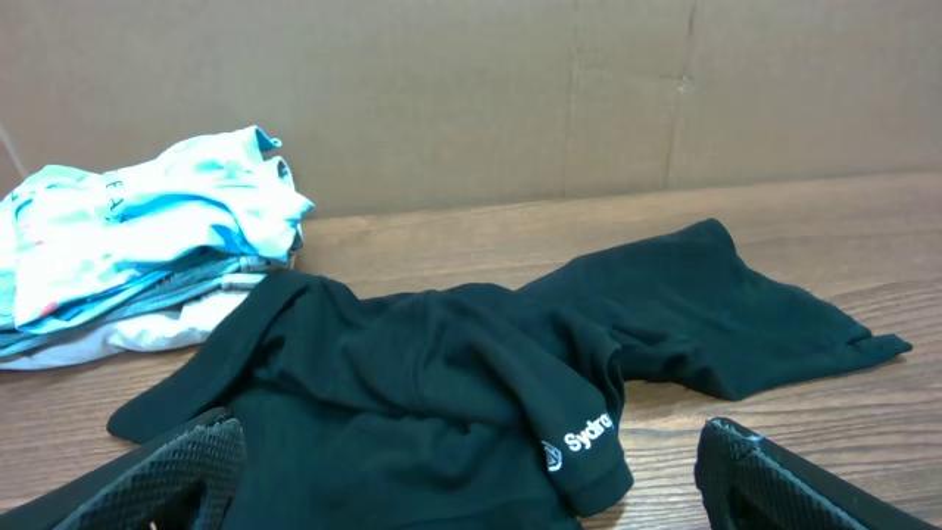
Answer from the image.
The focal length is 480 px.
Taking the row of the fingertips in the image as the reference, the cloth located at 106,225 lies above it.
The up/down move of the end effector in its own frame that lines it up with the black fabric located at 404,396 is 13.9 cm down.
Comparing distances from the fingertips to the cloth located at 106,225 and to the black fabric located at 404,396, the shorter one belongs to the black fabric.
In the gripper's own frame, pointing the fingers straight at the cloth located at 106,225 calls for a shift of 30.3 cm left and 7.0 cm down.
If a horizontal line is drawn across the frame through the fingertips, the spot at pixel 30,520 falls below it.
